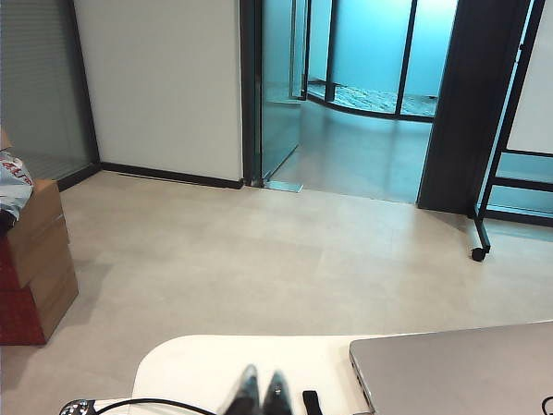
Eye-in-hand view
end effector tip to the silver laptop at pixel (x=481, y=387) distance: 351 mm
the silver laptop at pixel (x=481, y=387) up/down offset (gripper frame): 236 mm down
